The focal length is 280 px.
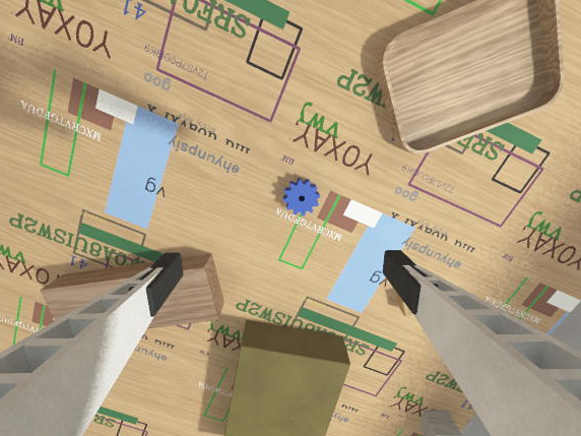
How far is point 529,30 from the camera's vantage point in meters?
0.241

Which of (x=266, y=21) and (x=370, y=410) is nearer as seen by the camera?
(x=266, y=21)

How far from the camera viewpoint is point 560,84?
9.49 inches

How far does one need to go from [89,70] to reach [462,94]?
0.335 m

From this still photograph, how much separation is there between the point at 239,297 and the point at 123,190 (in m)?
0.169

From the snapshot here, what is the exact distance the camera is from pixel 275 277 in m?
0.312

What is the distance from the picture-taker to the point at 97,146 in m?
0.263

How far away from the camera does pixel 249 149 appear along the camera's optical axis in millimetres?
268

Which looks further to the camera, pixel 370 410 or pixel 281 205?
pixel 370 410

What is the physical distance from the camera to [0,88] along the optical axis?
24.5cm

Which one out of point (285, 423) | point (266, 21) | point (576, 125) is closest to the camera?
point (266, 21)

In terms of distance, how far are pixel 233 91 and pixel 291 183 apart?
9.8cm

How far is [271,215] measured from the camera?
289 millimetres

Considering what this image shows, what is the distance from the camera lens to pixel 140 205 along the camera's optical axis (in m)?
0.283

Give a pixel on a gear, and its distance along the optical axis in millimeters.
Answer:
(303, 201), 270 millimeters

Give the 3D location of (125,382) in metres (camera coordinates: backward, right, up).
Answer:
(-0.356, -0.220, -0.218)

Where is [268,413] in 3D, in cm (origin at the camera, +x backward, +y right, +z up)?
(-31.8, -2.7, -22.5)

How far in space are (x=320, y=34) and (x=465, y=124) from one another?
0.508ft

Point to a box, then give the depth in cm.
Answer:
(282, 394), 30.9 cm

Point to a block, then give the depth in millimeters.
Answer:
[179,308], 284 millimeters

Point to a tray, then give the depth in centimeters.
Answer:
(474, 67), 24.9 centimeters
